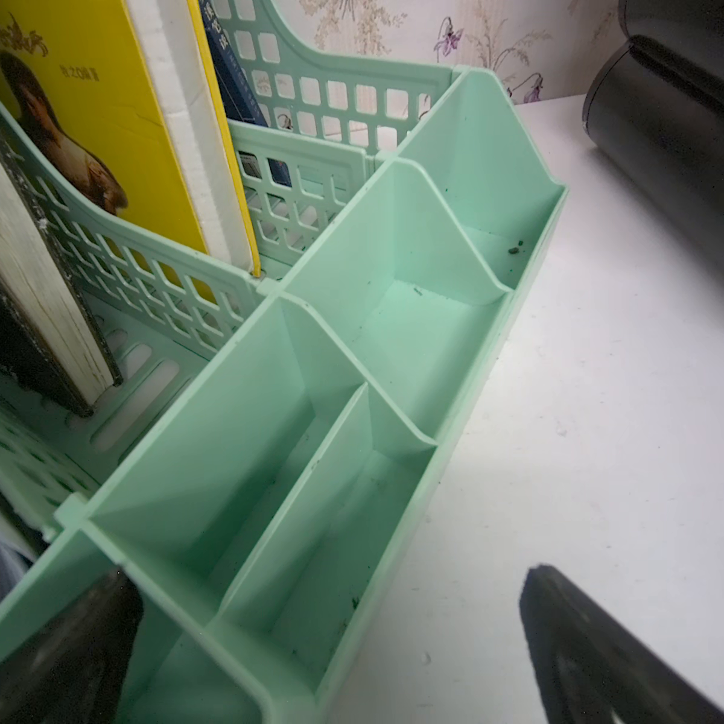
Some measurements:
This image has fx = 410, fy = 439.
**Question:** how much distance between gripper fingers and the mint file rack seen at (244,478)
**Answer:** approximately 65 millimeters

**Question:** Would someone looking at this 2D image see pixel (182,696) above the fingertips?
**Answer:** no

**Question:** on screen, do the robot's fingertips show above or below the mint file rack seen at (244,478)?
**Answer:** below

